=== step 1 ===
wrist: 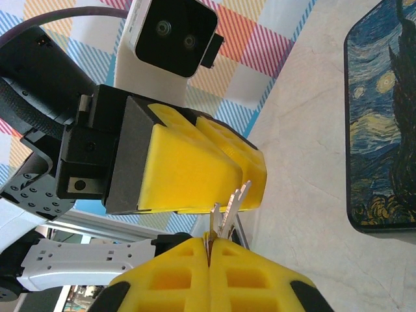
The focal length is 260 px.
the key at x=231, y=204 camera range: 4 in
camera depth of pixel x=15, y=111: 7 in
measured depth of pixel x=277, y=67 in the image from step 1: 23 in
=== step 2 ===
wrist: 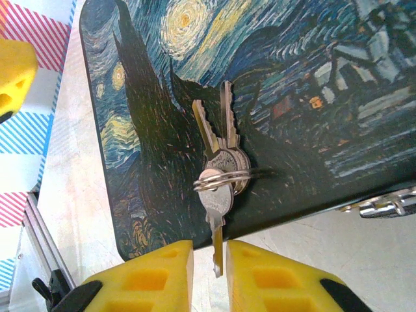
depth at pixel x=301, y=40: 3 in
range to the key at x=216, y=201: 3 in
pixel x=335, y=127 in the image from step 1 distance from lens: 13 in
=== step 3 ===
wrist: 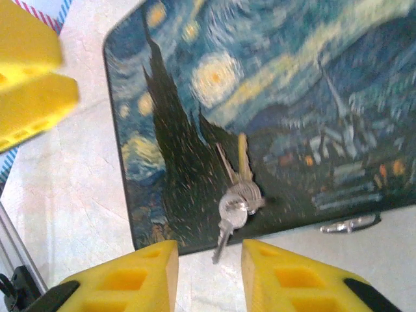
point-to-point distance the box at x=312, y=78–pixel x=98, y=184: 11 in
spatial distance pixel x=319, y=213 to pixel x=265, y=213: 1 in
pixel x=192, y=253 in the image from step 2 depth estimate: 3 in
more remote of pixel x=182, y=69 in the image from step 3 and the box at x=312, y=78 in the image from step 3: Pixel x=182, y=69 in the image from step 3
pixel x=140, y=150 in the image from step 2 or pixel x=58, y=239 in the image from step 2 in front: Pixel x=140, y=150 in the image from step 2
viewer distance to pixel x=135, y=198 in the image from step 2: 5 in
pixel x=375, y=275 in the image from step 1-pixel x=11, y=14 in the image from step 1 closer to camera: Pixel x=375, y=275 in the image from step 1
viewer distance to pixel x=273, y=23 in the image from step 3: 5 in
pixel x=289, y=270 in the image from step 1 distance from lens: 3 in
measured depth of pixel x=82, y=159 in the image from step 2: 15 in
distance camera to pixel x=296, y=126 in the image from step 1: 16 in
